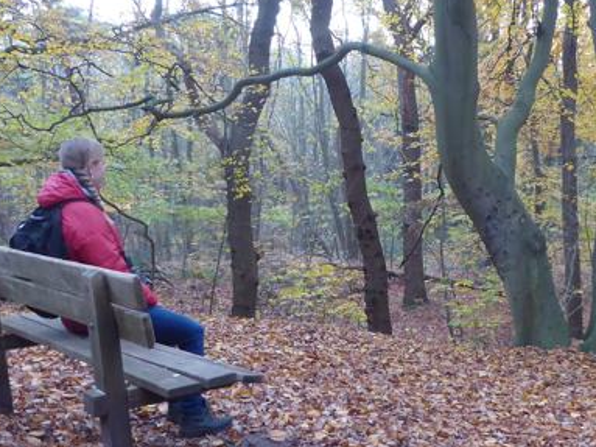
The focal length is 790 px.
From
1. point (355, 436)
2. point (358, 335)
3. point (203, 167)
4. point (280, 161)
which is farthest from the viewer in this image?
point (203, 167)

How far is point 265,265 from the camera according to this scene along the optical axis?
20019 millimetres

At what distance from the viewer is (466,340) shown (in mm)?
16261

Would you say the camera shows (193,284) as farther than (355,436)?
Yes

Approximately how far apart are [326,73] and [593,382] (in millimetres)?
4933

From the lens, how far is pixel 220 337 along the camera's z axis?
8.58 meters

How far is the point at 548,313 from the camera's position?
916cm

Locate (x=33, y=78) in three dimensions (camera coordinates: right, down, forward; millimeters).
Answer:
(-5488, -3012, 17238)

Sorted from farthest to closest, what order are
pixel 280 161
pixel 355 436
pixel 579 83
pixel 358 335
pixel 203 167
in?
pixel 203 167, pixel 280 161, pixel 579 83, pixel 358 335, pixel 355 436

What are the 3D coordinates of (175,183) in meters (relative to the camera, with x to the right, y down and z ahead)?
(-3.11, -1.02, 20.64)

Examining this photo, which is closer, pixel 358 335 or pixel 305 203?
pixel 358 335

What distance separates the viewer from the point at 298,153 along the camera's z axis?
34.4 m

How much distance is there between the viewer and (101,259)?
15.1 feet

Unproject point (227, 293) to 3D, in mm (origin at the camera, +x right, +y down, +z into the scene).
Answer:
(-1808, 1845, 20888)

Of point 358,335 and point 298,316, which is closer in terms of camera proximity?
point 358,335

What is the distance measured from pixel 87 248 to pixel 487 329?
42.7ft

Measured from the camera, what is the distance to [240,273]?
1095 centimetres

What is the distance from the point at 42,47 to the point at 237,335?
421 cm

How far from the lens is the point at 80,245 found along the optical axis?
15.1 feet

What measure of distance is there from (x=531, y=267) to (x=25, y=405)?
5764mm

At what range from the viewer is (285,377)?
6.91 metres

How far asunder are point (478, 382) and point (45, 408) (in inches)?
159

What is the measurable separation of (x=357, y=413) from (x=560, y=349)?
403 cm
